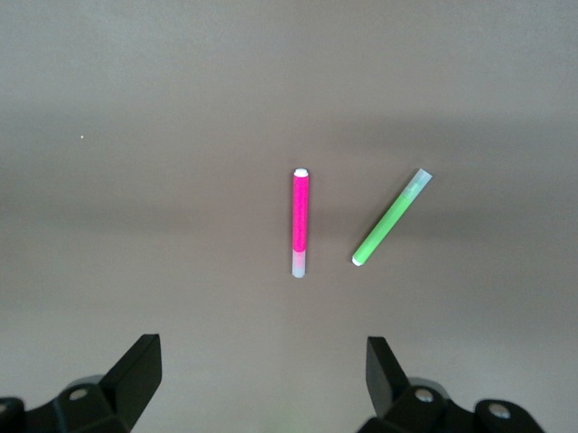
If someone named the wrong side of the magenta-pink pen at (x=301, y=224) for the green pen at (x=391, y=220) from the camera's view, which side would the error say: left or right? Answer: left
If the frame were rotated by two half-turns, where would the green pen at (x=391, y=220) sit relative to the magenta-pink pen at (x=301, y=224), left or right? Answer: right
